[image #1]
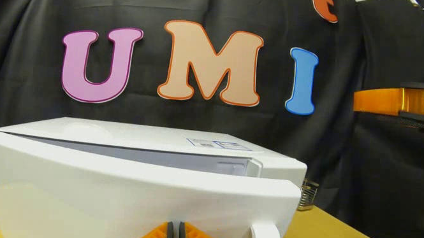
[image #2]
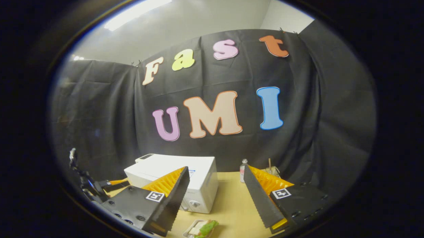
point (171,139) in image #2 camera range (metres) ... 0.82
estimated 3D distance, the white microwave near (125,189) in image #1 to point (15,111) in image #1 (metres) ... 0.78
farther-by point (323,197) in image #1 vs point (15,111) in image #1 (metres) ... 0.32
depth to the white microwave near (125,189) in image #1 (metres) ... 0.12
